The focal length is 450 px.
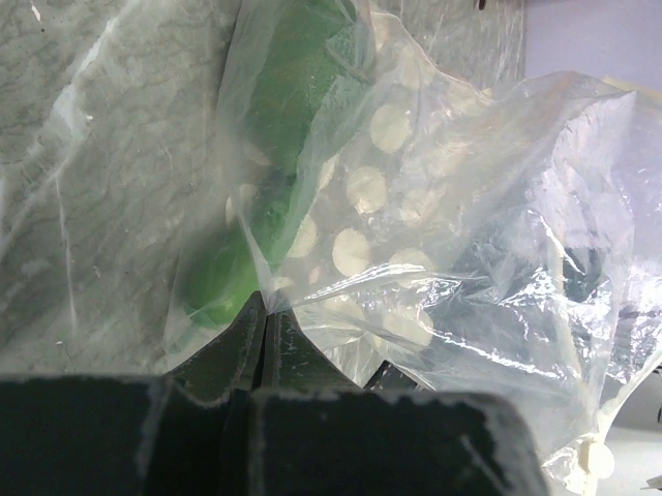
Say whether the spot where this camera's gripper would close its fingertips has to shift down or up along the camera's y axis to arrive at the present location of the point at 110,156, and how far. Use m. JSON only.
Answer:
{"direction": "up", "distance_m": 0.054}

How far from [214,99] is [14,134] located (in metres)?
0.091

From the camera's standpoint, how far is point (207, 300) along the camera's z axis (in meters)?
0.202

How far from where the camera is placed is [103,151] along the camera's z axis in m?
0.162

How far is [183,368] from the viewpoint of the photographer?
0.269 ft

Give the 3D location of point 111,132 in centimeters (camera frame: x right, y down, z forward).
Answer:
(-8.4, -4.4, 16.4)

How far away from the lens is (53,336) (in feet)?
0.505

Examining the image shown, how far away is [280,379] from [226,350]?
0.019 meters

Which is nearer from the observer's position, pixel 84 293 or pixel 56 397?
pixel 56 397

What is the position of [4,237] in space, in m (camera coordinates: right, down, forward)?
(-0.107, -0.004, 0.137)

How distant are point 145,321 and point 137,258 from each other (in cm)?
2.8

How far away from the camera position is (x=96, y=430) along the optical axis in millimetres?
30

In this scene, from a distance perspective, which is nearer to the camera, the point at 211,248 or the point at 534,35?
the point at 211,248

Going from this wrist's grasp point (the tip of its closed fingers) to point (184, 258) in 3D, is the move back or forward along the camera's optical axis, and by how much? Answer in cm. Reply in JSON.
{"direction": "forward", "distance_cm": 5.4}

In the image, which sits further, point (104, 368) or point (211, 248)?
point (211, 248)

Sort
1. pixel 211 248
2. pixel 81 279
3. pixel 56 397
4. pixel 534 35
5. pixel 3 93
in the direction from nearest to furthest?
pixel 56 397 → pixel 3 93 → pixel 81 279 → pixel 211 248 → pixel 534 35

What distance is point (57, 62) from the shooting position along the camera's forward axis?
0.144 metres

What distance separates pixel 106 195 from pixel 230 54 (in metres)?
0.090

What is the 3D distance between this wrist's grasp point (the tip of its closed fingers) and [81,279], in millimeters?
76

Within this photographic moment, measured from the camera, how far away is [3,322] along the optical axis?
139mm

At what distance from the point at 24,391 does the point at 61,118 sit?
0.147m

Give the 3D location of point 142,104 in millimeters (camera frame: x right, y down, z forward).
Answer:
(-76, -58, 174)

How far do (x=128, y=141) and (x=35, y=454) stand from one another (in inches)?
6.45

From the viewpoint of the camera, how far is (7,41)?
0.430 ft

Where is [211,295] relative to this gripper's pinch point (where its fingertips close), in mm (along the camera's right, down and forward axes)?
(-35, 3, 54)

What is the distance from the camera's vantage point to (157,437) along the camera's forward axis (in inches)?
1.31

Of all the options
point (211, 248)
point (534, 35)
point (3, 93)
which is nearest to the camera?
point (3, 93)
